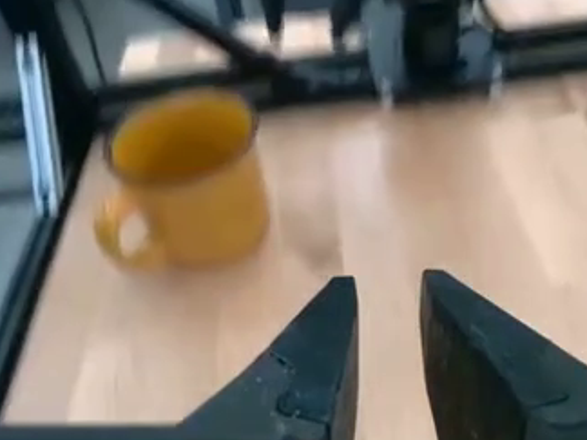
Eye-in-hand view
Q: lateral offset of the amber-yellow mug at column 180, row 147 from the end effector's fingertips. Use a full sentence.
Laterally, the amber-yellow mug at column 180, row 147 lies away from the gripper tips by 13.2 cm left.
The amber-yellow mug at column 180, row 147: how far in front of the fingers, along the direction the hand points? Use a full sentence.
Projected onto the approach axis, the distance from the fingertips to the amber-yellow mug at column 180, row 147 comes to 36.6 cm.
